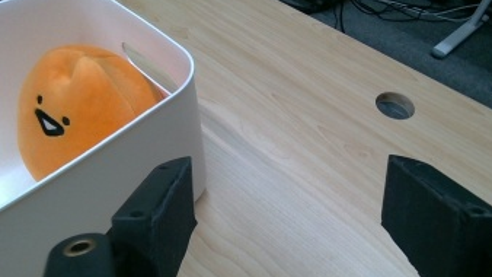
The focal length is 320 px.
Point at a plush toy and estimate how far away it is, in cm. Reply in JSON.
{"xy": [73, 114], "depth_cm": 20.6}
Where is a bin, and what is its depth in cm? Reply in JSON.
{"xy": [134, 161], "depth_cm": 19.6}
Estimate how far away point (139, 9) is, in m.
0.516
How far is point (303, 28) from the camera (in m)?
0.499
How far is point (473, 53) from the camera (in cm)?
154.0
